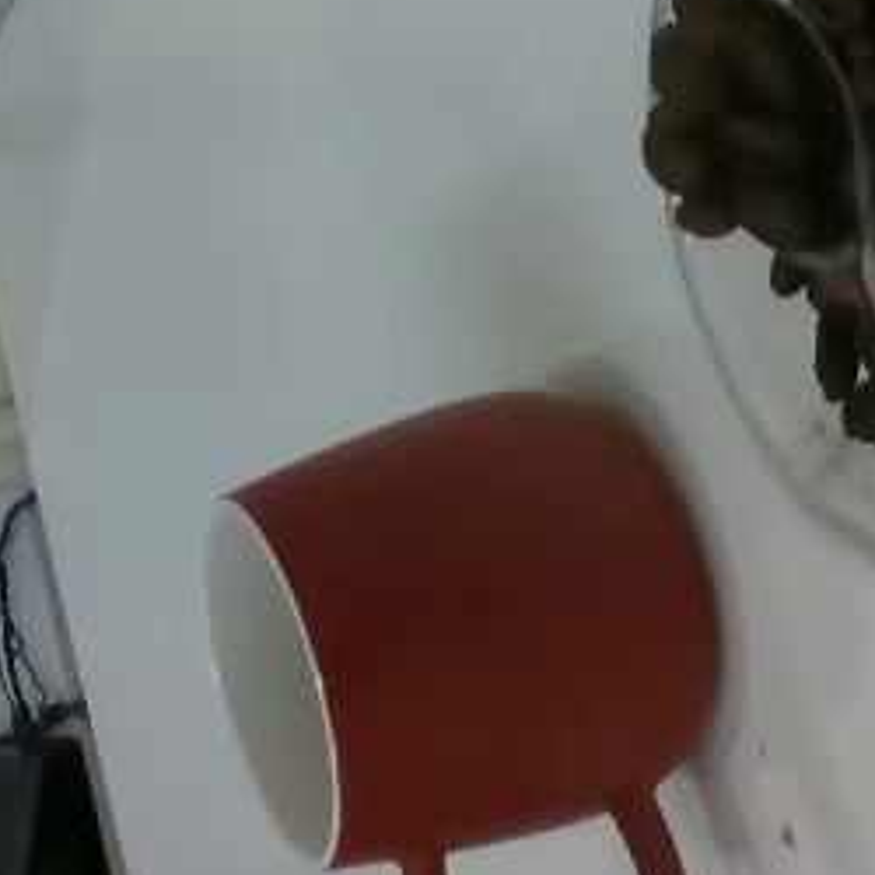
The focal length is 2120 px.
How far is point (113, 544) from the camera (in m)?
0.920
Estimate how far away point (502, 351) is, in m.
0.502
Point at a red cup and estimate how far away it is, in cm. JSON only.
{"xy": [467, 617], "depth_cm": 40.8}
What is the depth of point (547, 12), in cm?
44.6
